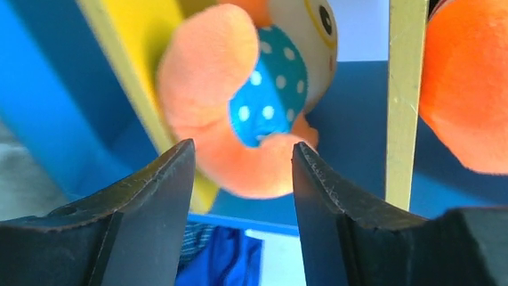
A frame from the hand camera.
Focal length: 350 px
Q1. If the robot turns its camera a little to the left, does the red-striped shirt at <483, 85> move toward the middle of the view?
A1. no

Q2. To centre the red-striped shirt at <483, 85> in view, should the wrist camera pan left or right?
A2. right

